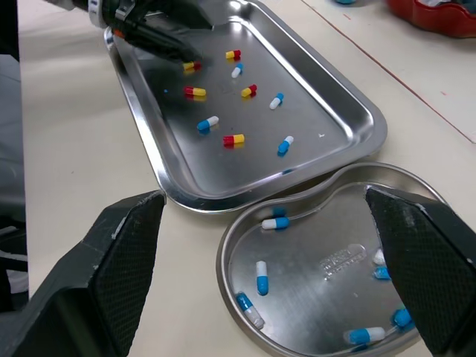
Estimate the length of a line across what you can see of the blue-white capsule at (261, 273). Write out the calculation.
Physical size: about 2.2 cm
Edge pixels: (261, 261), (263, 295)
Size in pixels = sqrt((263 - 261)^2 + (295 - 261)^2) = 34 px
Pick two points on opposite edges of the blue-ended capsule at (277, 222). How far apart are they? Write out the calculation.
Physical size: about 2.0 cm
Edge pixels: (261, 224), (288, 222)
Size in pixels = sqrt((288 - 261)^2 + (224 - 222)^2) = 27 px
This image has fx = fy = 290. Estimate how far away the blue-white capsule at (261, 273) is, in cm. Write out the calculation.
Depth = focal length * physical size / size in pixels = 290 * 2.2 / 34 = 18.8 cm
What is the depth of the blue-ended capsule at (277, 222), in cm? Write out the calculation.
Depth = focal length * physical size / size in pixels = 290 * 2.0 / 27 = 21.5 cm
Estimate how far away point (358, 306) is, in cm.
18.8
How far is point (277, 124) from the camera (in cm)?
28.5
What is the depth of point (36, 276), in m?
0.194
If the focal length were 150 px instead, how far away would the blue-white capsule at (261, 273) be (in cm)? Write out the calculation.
Depth = focal length * physical size / size in pixels = 150 * 2.2 / 34 = 9.7 cm
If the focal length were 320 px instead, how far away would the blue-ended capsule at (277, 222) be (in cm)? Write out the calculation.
Depth = focal length * physical size / size in pixels = 320 * 2.0 / 27 = 23.7 cm
